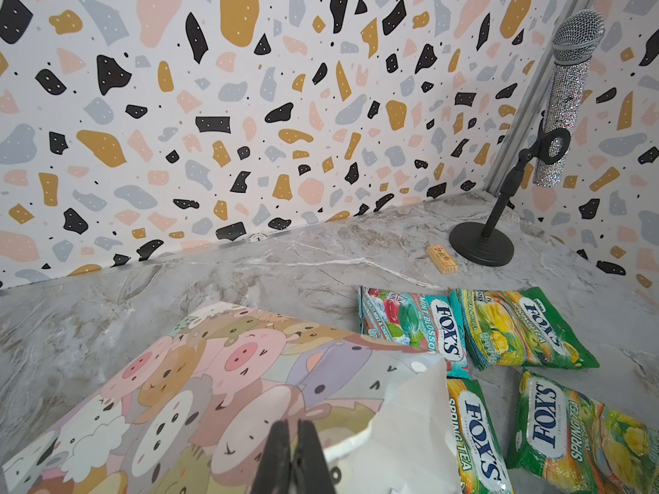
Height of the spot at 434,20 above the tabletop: 12.4 inches
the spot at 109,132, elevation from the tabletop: 7.8 inches
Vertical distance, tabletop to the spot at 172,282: 0.0 inches
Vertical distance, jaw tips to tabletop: 10.9 inches
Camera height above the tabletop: 14.8 inches
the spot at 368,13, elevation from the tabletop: 12.8 inches
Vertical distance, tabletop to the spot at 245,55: 11.0 inches
